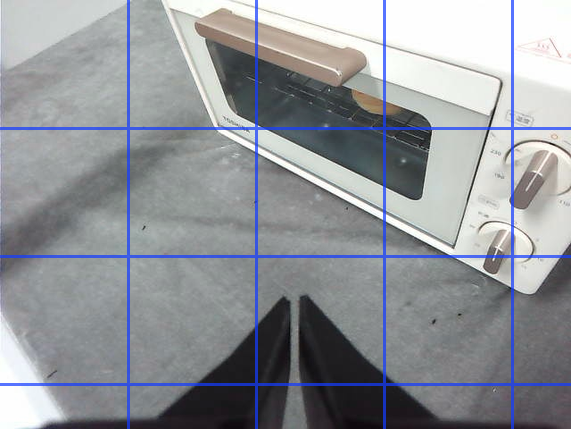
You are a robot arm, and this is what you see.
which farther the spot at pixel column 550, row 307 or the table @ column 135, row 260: the table @ column 135, row 260
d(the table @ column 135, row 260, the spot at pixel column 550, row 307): 38 centimeters
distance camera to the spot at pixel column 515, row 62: 20 centimeters
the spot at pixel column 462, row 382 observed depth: 30 centimeters
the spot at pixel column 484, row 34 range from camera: 22 centimeters
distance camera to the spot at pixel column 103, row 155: 52 centimeters
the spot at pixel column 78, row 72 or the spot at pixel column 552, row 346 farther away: the spot at pixel column 78, row 72
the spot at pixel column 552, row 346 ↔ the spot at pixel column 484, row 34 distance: 24 centimeters
